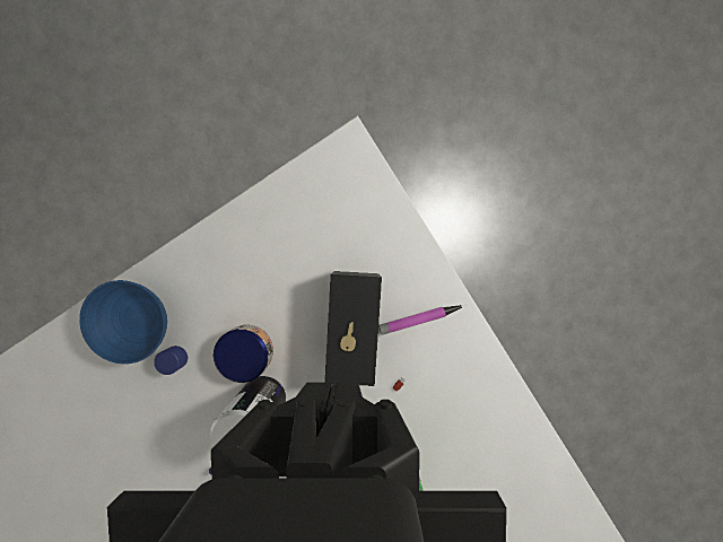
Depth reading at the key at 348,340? 40.9 cm
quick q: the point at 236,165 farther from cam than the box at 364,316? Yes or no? Yes
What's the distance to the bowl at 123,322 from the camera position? 47.0 cm
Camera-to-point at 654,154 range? 108.0 cm
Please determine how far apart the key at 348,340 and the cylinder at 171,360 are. 28.5 cm
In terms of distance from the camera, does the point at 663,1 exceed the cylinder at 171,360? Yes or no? Yes
